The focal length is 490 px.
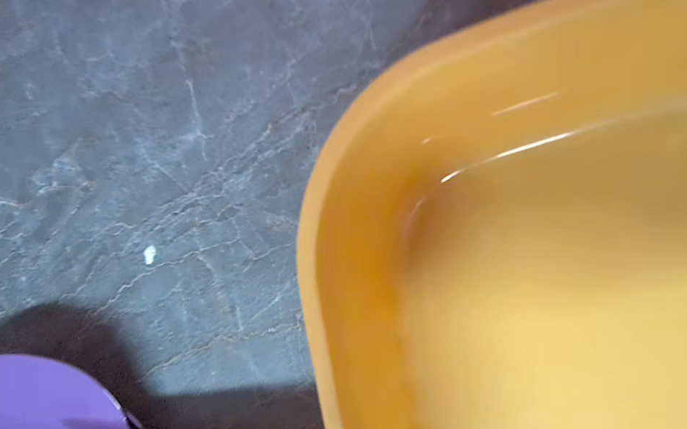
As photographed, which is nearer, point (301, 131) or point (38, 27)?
point (301, 131)

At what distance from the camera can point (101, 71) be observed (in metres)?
0.23

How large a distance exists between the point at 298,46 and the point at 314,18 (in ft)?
0.04

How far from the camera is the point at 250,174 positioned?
0.681 ft

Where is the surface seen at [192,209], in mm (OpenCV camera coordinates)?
(-63, -1, 214)

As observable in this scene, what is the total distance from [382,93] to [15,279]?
0.20 meters

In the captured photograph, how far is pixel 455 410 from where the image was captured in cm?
16.8

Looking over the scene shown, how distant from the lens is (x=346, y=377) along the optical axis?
4.95 inches

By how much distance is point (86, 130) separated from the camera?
0.23 meters

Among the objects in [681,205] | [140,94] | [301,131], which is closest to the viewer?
[681,205]

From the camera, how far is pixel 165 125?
221 millimetres

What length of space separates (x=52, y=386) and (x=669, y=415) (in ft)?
0.78

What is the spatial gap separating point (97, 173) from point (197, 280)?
66 mm

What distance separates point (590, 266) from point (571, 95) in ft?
0.17

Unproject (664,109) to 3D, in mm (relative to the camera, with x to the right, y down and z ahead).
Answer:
(106, -31, 159)

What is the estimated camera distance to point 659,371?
0.496ft

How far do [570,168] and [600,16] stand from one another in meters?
0.06

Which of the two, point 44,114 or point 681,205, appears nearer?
point 681,205

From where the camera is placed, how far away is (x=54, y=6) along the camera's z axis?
24.3cm

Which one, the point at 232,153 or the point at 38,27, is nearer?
the point at 232,153

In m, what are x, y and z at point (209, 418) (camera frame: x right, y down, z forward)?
(-0.056, 0.081, 0.203)

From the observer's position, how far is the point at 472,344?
16.9 cm

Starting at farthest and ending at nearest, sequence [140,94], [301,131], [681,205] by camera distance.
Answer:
[140,94]
[301,131]
[681,205]
